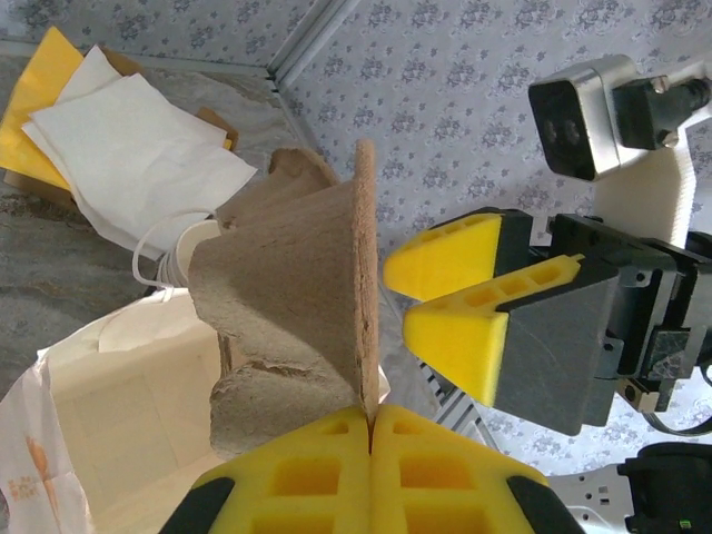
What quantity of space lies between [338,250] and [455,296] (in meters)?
0.074

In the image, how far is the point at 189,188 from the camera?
0.546 meters

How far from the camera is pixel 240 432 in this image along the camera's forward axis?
110mm

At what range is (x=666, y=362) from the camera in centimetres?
14.9

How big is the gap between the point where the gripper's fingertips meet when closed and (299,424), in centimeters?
2.1

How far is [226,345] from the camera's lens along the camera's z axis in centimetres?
11.7

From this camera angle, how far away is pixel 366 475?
0.206 feet

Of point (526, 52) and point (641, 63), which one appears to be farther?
point (526, 52)

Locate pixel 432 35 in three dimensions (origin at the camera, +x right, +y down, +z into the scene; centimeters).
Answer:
(11.6, -38.1, 71.0)

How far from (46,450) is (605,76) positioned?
0.951 feet

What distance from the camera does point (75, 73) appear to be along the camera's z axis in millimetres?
507

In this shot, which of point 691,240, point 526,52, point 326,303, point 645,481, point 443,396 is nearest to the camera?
point 326,303

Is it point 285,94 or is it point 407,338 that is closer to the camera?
point 407,338

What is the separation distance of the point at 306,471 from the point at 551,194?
27.01 inches

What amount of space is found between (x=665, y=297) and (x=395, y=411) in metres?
0.106

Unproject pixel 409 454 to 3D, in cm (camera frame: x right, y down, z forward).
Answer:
(0.8, 3.0, 7.0)

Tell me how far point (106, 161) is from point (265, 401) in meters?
0.496

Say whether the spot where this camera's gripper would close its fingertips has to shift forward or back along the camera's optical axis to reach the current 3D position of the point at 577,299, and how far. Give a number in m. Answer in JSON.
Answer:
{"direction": "forward", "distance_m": 0.039}

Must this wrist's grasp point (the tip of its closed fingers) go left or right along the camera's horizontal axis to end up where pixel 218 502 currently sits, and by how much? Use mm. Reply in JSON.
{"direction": "left", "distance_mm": 20}

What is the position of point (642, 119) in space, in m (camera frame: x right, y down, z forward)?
(0.097, -0.051, 0.149)

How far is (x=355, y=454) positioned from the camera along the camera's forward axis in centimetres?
6.9

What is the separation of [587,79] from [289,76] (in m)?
0.842

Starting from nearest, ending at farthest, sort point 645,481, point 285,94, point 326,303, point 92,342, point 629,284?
point 326,303, point 629,284, point 92,342, point 645,481, point 285,94

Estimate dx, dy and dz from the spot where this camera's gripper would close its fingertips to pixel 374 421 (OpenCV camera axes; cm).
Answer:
(0.1, -0.6, -1.1)

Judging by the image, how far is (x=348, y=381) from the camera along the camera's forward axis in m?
0.098

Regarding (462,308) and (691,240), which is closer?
(462,308)

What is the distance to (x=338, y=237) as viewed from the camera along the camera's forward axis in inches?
3.66
